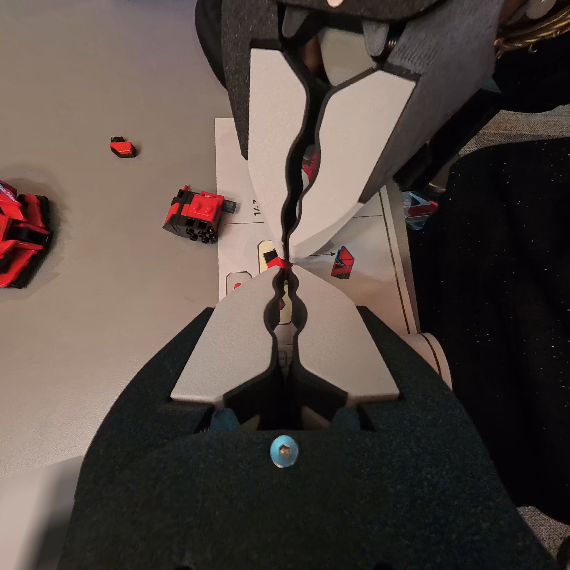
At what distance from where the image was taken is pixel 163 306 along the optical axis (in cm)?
15.3

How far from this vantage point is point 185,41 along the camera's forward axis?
20.7 cm

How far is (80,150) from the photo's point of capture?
17.7 centimetres

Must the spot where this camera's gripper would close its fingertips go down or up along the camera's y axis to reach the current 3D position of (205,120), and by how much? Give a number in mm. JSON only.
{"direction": "up", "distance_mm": 122}

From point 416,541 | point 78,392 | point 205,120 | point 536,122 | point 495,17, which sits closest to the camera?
point 416,541

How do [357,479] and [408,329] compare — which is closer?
[357,479]

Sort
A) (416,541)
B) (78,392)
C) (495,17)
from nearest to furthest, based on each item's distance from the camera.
1. (416,541)
2. (495,17)
3. (78,392)

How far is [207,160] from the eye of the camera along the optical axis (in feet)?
0.592

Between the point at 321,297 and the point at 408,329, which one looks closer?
the point at 321,297

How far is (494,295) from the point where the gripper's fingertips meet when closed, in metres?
0.175

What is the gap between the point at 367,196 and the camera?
0.323ft

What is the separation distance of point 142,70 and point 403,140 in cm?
23.2

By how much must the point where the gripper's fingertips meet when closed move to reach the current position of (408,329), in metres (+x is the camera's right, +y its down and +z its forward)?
(0.081, 0.037, 0.011)

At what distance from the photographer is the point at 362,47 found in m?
0.089

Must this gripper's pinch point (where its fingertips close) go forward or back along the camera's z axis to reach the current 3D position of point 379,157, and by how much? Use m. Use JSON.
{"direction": "back", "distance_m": 0.055}

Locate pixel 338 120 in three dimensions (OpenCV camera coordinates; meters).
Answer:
(0.020, -0.062, 0.089)

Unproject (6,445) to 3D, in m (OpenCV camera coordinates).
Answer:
(-0.152, 0.088, 0.131)

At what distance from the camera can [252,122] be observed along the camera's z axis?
0.105m

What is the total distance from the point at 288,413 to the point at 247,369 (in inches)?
3.43

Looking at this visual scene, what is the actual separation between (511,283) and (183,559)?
0.806 feet

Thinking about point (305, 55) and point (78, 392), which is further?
point (78, 392)

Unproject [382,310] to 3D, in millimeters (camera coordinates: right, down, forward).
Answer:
(65, 17, 158)

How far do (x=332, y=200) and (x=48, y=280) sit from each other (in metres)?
0.182

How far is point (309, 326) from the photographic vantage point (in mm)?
86

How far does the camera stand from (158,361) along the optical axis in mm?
74

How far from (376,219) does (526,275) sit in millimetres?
122

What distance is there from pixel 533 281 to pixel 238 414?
22.7 centimetres
